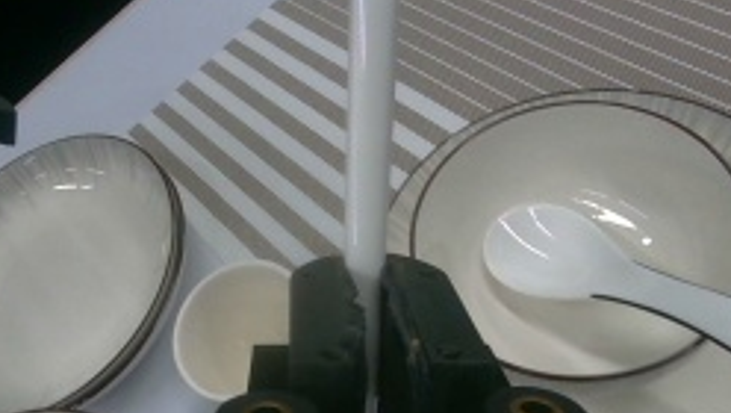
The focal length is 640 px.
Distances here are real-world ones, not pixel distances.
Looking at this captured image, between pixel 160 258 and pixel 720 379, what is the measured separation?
10.67 inches

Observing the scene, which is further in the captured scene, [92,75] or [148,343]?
[92,75]

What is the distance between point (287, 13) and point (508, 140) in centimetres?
24.1

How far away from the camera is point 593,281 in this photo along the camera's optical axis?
24.4 centimetres

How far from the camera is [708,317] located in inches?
7.96

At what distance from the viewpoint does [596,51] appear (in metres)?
0.37

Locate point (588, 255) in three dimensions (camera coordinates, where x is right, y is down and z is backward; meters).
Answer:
(0.086, 0.019, -0.257)

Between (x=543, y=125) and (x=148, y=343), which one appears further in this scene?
(x=148, y=343)

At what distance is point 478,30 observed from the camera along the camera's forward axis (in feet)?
1.32

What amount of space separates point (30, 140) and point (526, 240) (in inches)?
14.76

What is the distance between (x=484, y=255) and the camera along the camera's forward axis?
0.28 meters

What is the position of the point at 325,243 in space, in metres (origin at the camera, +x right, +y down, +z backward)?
(-0.022, 0.020, -0.347)

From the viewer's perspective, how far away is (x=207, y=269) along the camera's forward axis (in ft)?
1.18

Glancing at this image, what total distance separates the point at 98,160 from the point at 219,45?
0.422ft

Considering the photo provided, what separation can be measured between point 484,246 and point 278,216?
13.0 cm

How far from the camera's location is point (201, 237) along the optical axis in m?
0.37

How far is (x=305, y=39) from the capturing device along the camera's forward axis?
1.439 feet

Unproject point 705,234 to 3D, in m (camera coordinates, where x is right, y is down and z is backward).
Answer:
(0.123, 0.011, -0.245)

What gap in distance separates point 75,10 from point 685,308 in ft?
1.95

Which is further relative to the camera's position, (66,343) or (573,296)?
(66,343)

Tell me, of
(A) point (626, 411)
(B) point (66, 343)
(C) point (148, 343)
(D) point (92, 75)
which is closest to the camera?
(A) point (626, 411)

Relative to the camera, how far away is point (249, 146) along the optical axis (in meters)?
0.40

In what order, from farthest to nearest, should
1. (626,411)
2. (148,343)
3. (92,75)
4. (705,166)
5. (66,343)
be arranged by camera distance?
(92,75) → (66,343) → (148,343) → (626,411) → (705,166)
